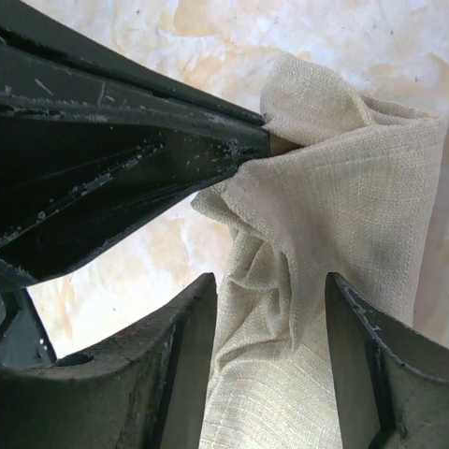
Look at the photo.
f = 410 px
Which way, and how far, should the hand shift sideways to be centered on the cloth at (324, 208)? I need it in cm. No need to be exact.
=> right by 2 centimetres
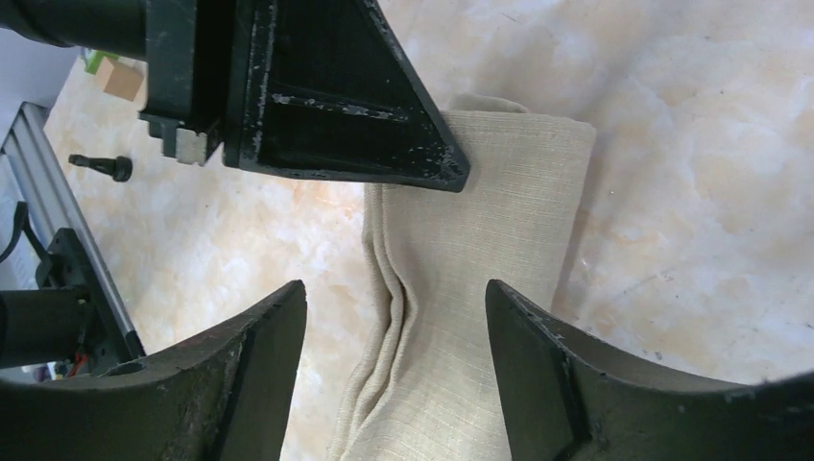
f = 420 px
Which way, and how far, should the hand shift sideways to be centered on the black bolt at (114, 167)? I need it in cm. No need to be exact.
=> left by 25 centimetres
